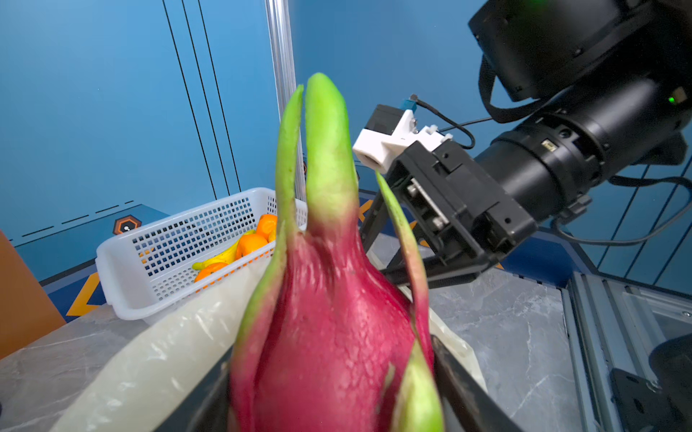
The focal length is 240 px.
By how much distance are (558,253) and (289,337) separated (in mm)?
622

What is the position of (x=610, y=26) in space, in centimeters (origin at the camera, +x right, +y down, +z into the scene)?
(13.3, -8.4, 11.8)

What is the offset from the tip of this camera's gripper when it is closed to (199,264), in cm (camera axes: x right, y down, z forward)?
(-29.3, 5.4, 42.1)

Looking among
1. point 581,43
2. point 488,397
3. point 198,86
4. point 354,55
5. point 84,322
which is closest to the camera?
point 488,397

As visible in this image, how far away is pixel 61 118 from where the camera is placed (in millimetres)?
386

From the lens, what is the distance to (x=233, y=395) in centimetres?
6.4

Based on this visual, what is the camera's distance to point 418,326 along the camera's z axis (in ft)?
0.247

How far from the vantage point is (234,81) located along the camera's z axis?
0.604m

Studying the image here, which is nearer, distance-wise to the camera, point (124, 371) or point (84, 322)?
point (124, 371)

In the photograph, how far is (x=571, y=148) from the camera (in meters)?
0.134

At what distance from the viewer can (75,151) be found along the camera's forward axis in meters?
0.406

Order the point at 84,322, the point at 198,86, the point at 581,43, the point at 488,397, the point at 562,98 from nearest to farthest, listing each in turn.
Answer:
1. the point at 488,397
2. the point at 581,43
3. the point at 562,98
4. the point at 84,322
5. the point at 198,86

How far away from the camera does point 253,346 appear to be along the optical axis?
6.9 centimetres

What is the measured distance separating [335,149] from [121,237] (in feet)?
1.837

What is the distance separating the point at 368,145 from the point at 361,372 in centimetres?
16.5

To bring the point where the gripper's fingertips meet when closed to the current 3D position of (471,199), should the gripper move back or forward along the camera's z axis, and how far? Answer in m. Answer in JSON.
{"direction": "forward", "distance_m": 0.035}

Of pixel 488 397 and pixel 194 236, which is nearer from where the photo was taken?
pixel 488 397

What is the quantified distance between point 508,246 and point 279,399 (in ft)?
0.417

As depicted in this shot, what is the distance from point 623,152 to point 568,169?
2.8 centimetres

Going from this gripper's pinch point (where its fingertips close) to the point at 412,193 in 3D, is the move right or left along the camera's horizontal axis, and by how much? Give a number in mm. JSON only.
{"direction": "right", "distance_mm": 42}

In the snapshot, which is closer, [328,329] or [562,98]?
[328,329]

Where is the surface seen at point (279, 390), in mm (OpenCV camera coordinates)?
(-15, 44, 64)

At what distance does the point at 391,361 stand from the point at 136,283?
549mm

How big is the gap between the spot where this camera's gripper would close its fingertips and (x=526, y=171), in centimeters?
14.1

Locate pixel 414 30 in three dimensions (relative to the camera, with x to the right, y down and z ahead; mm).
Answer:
(160, -351, 502)

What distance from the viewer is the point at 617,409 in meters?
0.284

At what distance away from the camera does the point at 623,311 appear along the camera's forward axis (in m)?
0.399
